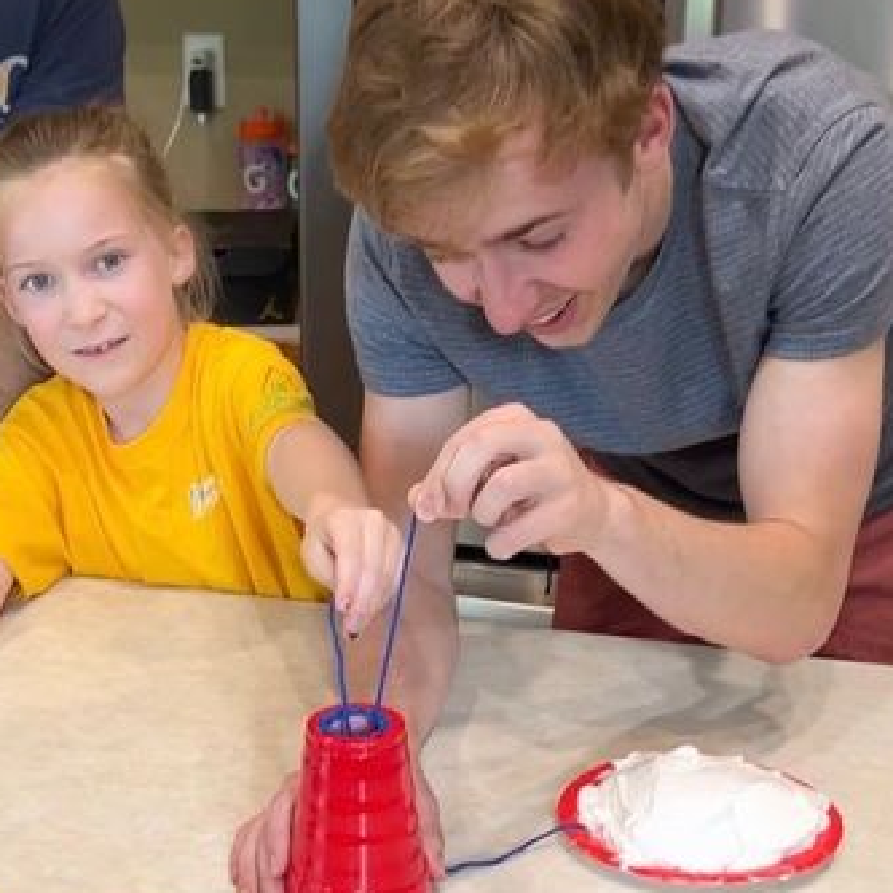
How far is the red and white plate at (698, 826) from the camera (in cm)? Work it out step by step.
Opposite edges: (554, 810), (844, 826)
Physical size ≈ 17.2 cm
Size in pixels = √((844 − 554)² + (826 − 810)²) = 290 px
Focal length ≈ 1740 px
Depth = focal length × physical size ÷ size in pixels = 1740 × 17.2 ÷ 290 = 103.2 cm
